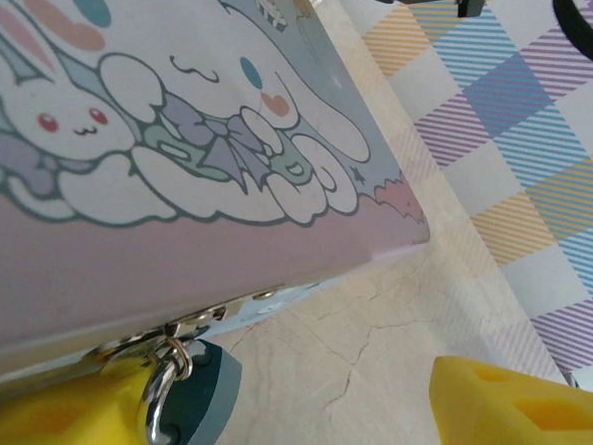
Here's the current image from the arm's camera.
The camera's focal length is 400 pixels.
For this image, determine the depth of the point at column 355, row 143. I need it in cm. about 11 centimeters
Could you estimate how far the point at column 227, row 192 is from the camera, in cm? about 6 centimeters
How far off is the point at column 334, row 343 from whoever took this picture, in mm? about 186 millimeters
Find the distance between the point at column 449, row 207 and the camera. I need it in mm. about 498 millimeters
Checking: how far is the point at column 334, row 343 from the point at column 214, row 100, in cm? about 14 centimeters
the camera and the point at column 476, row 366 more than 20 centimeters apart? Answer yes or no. no
